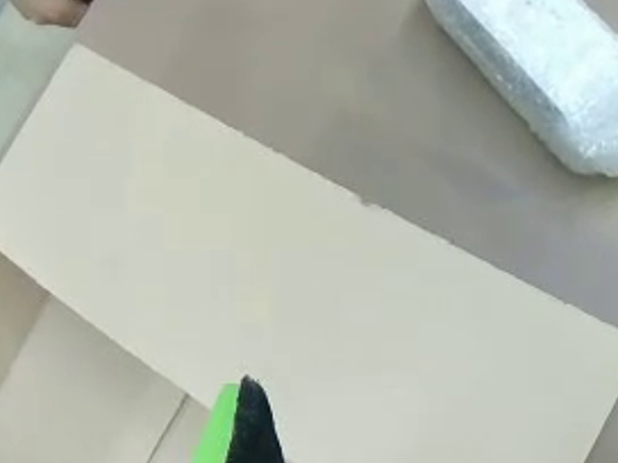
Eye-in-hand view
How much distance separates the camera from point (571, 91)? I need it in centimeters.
Depth: 38.4 centimeters.

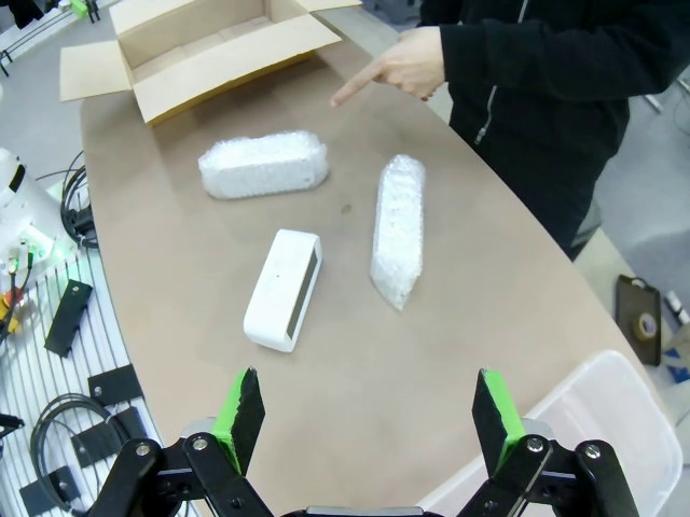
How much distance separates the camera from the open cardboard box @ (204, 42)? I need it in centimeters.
Depth: 75.5 centimeters.

